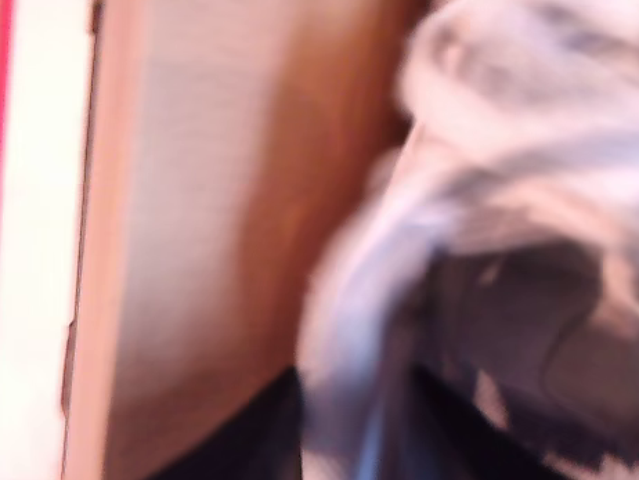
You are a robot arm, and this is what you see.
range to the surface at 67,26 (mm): 303
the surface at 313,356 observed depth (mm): 116
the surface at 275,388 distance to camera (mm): 118
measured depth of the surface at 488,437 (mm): 96
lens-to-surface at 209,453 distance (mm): 94
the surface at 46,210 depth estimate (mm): 314
